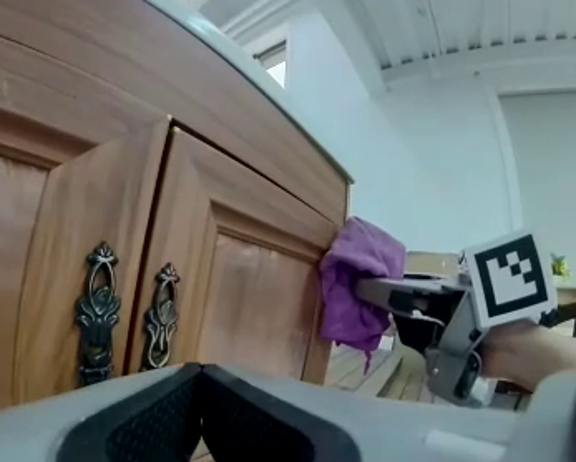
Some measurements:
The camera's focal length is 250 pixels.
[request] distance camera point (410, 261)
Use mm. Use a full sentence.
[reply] The camera sees point (410, 261) at a depth of 2194 mm.
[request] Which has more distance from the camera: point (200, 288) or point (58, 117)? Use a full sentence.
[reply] Between point (58, 117) and point (200, 288), the more distant from the lens is point (200, 288).
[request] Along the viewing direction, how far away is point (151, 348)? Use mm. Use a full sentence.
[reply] From the look of it, point (151, 348) is 109 mm from the camera.
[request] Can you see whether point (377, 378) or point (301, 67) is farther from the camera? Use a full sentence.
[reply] Looking at point (377, 378) and point (301, 67), the one further back is point (301, 67).
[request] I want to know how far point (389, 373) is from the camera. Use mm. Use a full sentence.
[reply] Point (389, 373) is at a depth of 1302 mm.
